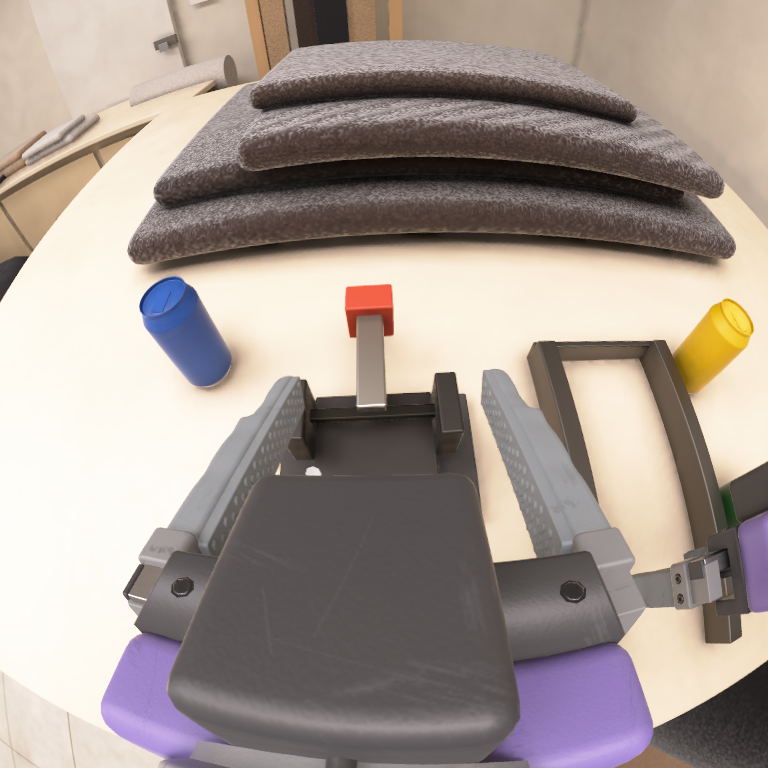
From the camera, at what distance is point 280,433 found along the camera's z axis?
135mm

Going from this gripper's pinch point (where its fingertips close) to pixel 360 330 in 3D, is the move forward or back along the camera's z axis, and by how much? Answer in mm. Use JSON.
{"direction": "forward", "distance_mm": 134}

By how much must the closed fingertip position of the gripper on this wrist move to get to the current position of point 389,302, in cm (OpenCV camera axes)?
(0.1, -6.9, 13.6)

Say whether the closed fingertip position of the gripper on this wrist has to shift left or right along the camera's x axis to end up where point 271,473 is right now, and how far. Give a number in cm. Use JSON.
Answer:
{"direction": "left", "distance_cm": 4.2}

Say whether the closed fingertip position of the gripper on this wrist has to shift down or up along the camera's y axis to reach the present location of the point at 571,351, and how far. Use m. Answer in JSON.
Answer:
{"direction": "up", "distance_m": 0.036}

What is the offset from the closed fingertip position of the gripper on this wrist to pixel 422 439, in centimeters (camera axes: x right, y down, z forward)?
(2.6, 4.0, 12.0)

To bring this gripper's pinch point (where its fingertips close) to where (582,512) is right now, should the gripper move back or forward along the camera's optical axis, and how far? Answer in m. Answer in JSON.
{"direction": "back", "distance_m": 0.090}

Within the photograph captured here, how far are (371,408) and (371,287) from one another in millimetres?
109

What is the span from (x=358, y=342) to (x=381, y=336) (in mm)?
19

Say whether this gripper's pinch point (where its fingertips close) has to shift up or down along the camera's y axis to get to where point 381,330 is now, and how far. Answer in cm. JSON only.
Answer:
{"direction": "up", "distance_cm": 4.5}

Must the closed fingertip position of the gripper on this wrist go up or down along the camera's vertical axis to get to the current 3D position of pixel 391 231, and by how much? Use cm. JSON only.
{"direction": "up", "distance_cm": 19.3}

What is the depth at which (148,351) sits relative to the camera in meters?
0.405

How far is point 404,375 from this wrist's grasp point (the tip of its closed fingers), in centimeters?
20.7

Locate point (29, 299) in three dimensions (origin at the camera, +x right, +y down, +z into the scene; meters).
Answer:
(-0.692, -0.165, 0.494)

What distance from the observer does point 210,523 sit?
84mm

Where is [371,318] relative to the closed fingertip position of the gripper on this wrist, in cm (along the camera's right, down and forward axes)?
(-1.4, -5.6, 14.0)

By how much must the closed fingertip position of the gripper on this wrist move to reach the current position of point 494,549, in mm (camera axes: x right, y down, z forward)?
(89, 135, 117)

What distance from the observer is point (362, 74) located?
14.77 inches

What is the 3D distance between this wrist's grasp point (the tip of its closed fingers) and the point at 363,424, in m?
0.133

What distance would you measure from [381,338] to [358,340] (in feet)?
0.060
